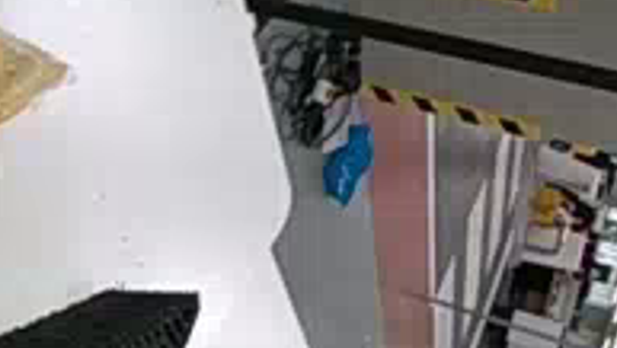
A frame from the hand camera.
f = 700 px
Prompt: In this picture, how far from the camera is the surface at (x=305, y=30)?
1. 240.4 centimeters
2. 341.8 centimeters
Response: 1

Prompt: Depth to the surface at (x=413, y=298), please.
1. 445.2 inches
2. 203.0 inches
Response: 2

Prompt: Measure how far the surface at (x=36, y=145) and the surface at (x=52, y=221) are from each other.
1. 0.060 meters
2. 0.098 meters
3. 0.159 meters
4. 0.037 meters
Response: 1

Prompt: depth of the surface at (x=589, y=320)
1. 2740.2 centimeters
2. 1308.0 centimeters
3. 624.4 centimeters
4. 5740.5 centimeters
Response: 2

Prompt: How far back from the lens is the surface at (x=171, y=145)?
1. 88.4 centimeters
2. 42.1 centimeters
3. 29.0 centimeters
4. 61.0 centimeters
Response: 4

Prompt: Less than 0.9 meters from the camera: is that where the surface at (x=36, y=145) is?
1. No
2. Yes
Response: 2

